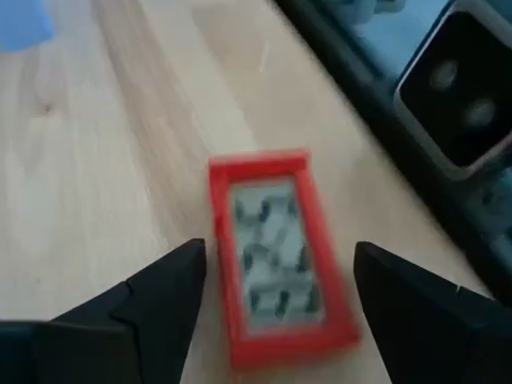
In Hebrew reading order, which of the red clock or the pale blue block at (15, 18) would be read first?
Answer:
the red clock
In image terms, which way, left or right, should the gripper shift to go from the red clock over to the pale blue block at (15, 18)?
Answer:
left
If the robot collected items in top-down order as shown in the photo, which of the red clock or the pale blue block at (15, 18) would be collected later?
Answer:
the red clock
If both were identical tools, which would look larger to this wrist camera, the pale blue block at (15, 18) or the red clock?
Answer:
the red clock
